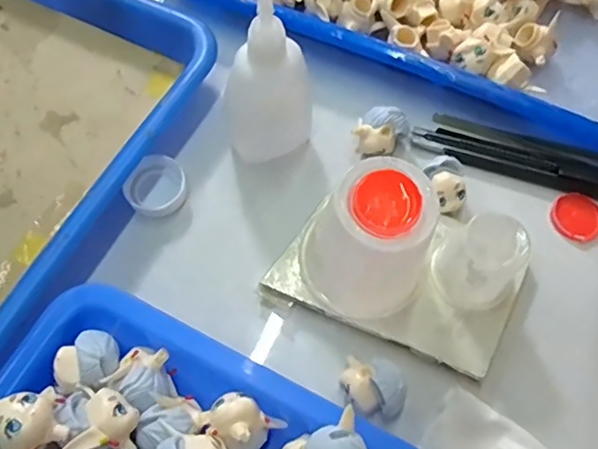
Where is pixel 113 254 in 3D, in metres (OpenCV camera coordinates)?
(-0.091, 0.015, 0.265)

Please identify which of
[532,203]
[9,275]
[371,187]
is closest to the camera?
[371,187]

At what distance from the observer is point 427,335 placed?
244mm

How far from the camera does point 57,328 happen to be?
8.83 inches

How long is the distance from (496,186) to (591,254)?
0.057 meters

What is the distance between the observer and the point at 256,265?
10.57 inches

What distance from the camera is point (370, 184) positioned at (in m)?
0.205

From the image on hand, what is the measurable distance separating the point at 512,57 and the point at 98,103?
0.735ft

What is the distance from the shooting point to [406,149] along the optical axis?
295 mm

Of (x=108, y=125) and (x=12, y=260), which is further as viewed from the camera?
(x=108, y=125)

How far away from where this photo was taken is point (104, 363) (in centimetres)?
21.6

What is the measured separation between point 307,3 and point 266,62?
9.5 centimetres

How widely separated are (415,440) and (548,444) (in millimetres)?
58

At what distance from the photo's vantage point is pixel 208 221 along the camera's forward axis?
0.905ft

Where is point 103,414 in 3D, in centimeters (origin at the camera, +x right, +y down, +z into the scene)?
(-7.0, 6.8, 19.6)

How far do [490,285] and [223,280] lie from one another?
12.7cm

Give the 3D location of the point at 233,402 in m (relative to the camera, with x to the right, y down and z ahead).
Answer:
(-0.025, 0.069, 0.212)

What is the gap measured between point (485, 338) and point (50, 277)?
19.0 centimetres

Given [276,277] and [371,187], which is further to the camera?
[276,277]

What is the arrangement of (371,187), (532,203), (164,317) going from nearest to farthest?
(371,187) < (164,317) < (532,203)

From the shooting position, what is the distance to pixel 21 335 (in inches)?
8.60

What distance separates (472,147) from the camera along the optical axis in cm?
29.1

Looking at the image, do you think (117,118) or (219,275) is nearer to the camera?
(219,275)
